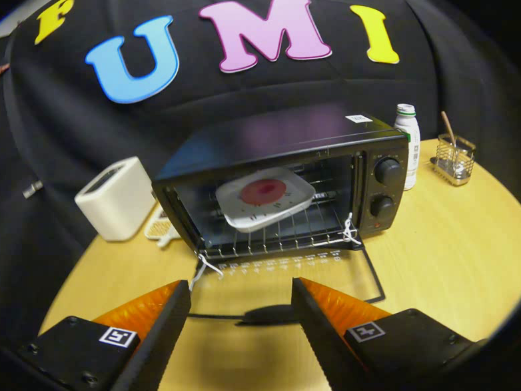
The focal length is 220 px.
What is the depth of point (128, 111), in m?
0.584
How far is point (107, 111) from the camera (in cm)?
57.4
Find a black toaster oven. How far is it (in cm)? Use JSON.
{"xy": [316, 145], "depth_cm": 22.5}
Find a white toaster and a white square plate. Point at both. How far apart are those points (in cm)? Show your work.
White toaster: pixel (116, 199), depth: about 44.3 cm
White square plate: pixel (242, 214), depth: about 32.7 cm
Offset in the image plane: about 29.0 cm
Depth offset = 44.3 - 32.7 = 11.6 cm
Total distance = sqrt(offset in the image plane^2 + depth offset^2) = sqrt(29.0^2 + 11.6^2) = 31.2 cm
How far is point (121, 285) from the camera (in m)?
0.362
